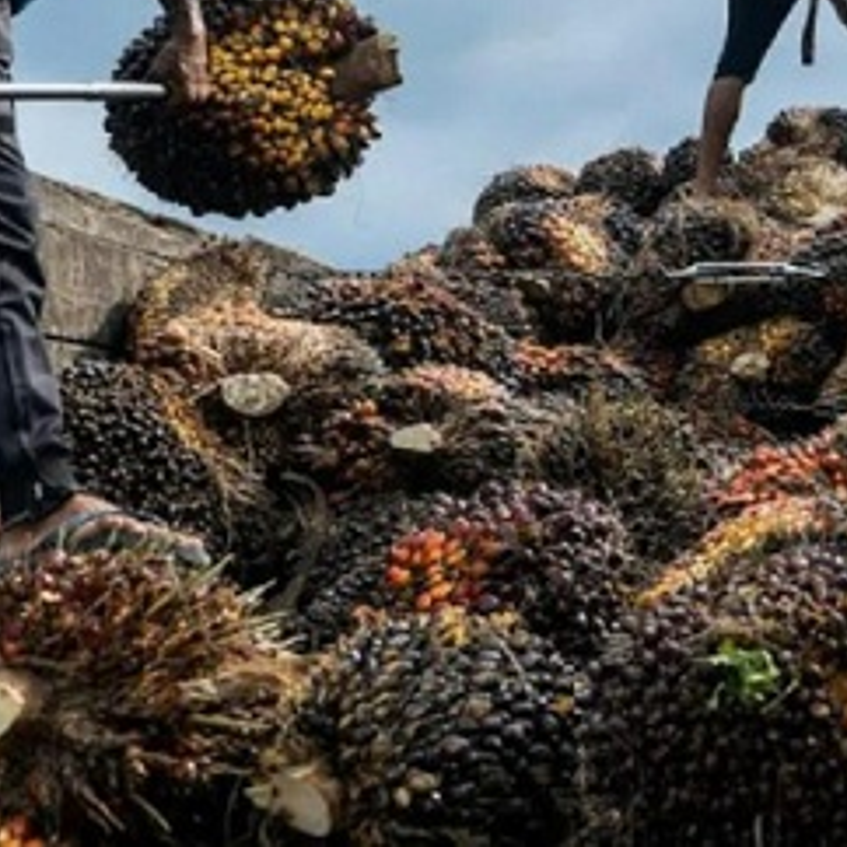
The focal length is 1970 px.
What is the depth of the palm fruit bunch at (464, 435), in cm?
403.9
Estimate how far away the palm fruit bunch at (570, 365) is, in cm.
503.1
